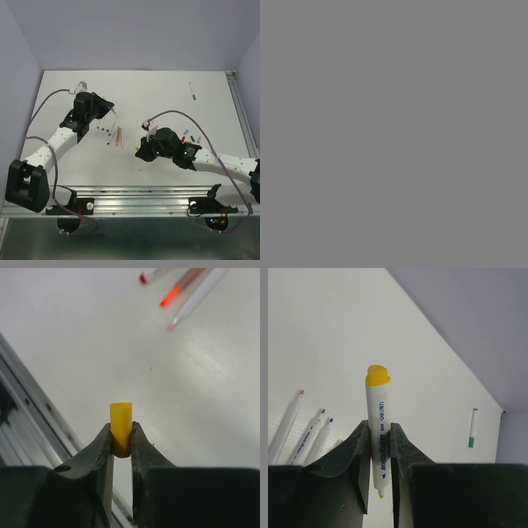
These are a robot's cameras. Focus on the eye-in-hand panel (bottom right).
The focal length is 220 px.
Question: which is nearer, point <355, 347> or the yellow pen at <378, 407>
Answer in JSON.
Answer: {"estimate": "yellow pen at <378, 407>"}

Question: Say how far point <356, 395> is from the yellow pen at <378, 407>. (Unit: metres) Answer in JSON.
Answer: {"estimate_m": 0.26}

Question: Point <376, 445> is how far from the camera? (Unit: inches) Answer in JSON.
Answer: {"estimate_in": 5}

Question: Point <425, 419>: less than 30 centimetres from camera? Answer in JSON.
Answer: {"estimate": false}

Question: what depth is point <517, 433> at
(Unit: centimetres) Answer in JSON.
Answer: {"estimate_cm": 85}

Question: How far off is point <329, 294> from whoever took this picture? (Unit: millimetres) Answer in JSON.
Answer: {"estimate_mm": 339}

